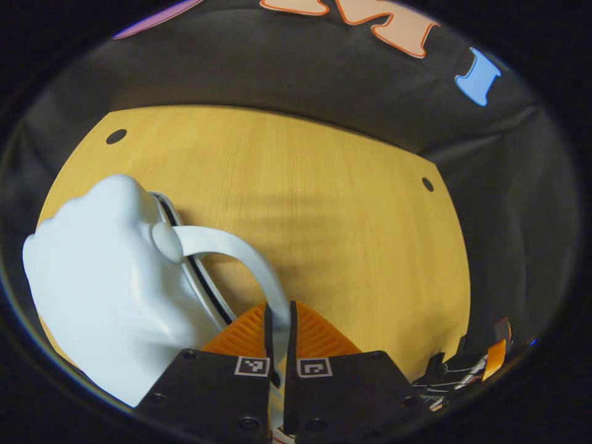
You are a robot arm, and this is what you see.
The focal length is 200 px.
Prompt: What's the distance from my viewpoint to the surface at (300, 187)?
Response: 32.5 centimetres

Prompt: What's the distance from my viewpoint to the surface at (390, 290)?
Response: 29.3 centimetres

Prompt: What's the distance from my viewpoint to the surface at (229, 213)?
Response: 27.0 centimetres

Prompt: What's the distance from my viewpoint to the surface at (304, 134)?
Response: 39.2 centimetres

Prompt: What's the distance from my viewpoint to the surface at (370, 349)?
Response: 23.7 centimetres

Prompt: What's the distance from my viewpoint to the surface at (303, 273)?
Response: 26.4 centimetres

